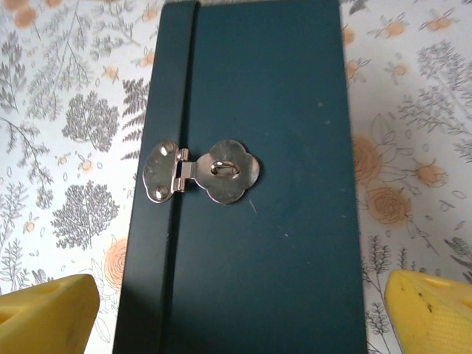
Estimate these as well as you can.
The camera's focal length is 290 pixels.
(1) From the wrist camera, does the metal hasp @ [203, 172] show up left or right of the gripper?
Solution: I'd say left.
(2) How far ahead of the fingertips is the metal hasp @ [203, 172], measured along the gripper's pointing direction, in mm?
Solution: Around 21 millimetres to go.
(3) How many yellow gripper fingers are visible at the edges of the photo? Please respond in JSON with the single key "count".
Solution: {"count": 2}
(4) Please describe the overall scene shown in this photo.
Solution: A dark teal rectangular case with a shiny metal clasp lies on a pale surface decorated with a floral and leaf pattern in grey and orange. Parts of yellow gripper fingers are visible at the lower left and lower right edges of the image.
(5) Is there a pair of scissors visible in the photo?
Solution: No, there are no scissors visible in the photo.
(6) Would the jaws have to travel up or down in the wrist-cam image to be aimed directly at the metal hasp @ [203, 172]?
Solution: Up, toward the metal hasp @ [203, 172].
